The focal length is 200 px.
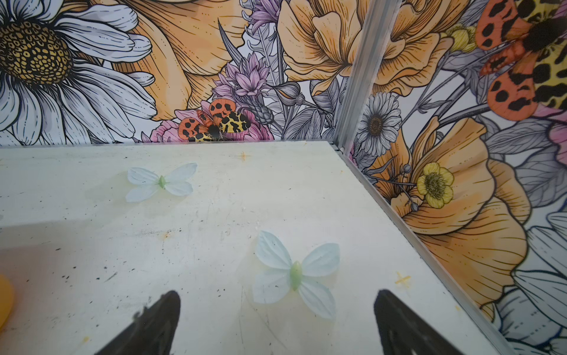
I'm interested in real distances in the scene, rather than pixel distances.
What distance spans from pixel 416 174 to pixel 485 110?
118 millimetres

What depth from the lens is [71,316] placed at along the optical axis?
0.557 feet

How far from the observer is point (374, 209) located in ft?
0.994

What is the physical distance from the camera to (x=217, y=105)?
1.350ft

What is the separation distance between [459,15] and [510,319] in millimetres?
359

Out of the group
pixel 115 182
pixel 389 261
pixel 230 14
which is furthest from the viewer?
pixel 230 14

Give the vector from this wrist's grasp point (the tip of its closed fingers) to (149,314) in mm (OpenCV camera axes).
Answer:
(-48, -4, -19)

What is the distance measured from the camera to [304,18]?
35.5 centimetres

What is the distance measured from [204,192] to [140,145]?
7.33 inches

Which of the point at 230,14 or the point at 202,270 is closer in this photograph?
the point at 202,270

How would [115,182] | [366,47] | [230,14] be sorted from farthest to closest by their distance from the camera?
[366,47] → [230,14] → [115,182]

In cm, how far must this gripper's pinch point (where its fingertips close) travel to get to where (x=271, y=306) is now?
11.5

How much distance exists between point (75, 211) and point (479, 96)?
20.80 inches

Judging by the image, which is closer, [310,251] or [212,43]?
[310,251]

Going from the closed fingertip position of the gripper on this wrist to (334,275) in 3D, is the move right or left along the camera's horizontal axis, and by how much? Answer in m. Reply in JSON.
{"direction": "right", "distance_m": 0.064}

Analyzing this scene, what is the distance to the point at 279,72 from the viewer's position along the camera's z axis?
0.400 meters

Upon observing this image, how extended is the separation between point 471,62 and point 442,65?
38 millimetres

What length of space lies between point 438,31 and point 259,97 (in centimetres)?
30.7

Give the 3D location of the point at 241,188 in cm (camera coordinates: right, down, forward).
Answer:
(-5.9, 0.4, 31.3)

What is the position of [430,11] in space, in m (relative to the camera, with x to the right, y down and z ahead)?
(0.230, -0.247, 0.301)

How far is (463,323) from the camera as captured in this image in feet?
0.651

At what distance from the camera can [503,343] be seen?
19.0 centimetres

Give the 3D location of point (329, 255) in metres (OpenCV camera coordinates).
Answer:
(0.061, 0.079, 0.240)

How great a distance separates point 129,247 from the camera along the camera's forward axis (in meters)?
0.223

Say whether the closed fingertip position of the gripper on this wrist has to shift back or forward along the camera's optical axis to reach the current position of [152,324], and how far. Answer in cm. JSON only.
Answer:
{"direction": "back", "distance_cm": 2.2}

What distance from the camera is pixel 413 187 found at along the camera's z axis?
34.3 centimetres
